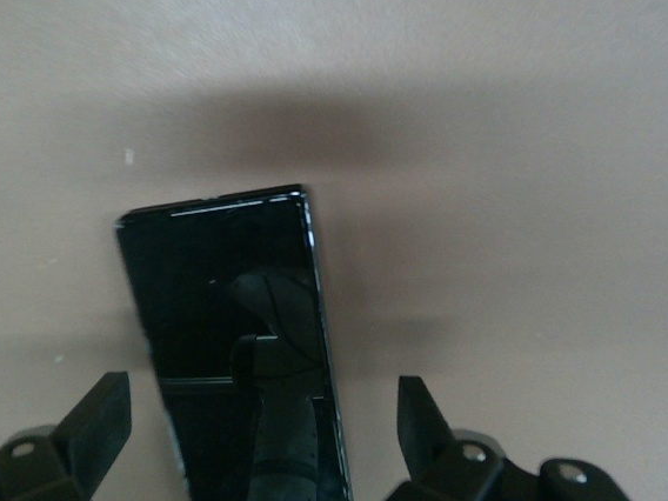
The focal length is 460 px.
Along where the gripper points, the separation between its tips and the phone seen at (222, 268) is 0.013 meters.
The sideways and vertical offset from the gripper's axis to the phone is 0.017 meters to the left and 0.040 meters up.
